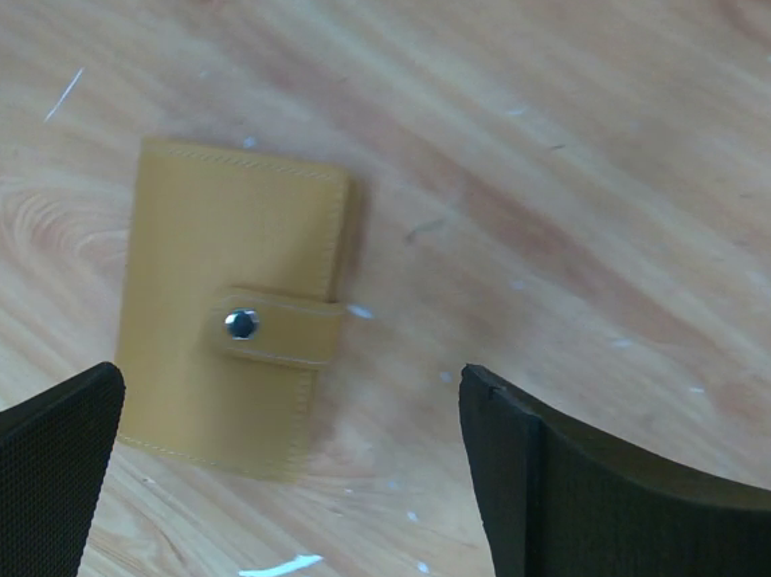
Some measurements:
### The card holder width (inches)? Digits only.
2.9

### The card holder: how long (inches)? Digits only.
4.0

